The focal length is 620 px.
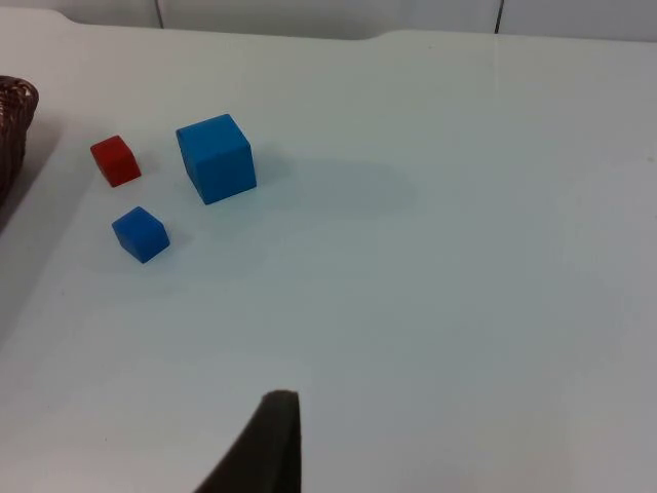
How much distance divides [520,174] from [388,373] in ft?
0.806

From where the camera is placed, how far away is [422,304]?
47.5 centimetres

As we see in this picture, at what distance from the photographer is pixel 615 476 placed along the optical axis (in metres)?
0.387

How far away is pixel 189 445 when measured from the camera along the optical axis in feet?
1.330

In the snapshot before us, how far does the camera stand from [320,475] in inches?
15.38

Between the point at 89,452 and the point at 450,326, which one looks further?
the point at 450,326

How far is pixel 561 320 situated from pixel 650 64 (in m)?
0.380

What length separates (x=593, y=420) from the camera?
1.349 ft

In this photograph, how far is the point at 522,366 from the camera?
43.8 cm

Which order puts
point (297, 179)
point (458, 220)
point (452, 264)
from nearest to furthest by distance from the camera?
point (452, 264) < point (458, 220) < point (297, 179)

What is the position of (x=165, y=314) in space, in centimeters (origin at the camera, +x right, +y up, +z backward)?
(-12.2, -3.8, -47.3)

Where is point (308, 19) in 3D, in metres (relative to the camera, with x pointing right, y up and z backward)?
(-0.022, 0.291, -0.746)

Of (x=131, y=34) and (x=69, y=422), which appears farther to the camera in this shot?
(x=131, y=34)

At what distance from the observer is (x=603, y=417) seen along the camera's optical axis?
413 millimetres

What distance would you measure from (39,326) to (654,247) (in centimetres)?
48.2

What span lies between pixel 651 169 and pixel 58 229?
1.718 feet

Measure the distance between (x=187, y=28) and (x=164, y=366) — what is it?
492mm

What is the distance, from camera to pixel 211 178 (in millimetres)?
530

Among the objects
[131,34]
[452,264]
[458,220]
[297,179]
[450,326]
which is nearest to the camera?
[450,326]

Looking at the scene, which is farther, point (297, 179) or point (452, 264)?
point (297, 179)

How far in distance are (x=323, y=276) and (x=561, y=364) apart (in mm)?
185

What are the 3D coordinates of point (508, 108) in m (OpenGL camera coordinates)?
(0.183, 0.157, -0.635)

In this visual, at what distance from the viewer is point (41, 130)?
0.622 meters
